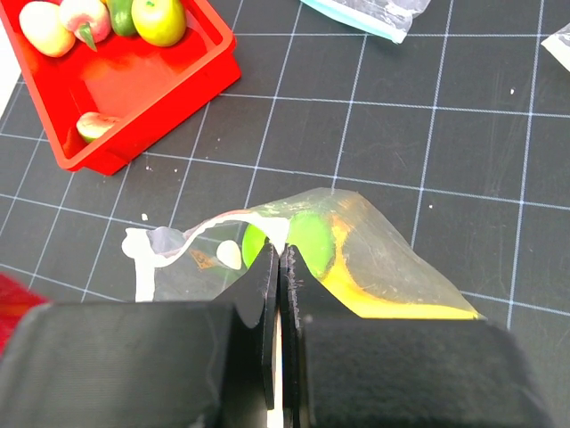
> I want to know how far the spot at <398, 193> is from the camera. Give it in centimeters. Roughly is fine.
41 cm
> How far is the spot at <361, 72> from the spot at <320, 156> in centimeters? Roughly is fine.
13 cm
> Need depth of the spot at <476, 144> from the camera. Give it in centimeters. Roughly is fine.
40 cm
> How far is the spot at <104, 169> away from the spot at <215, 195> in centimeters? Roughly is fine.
18 cm
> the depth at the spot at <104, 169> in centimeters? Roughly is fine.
51 cm
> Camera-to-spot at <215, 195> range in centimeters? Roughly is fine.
48 cm
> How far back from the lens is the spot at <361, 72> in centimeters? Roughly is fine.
47 cm
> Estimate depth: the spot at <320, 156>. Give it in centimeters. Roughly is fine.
45 cm
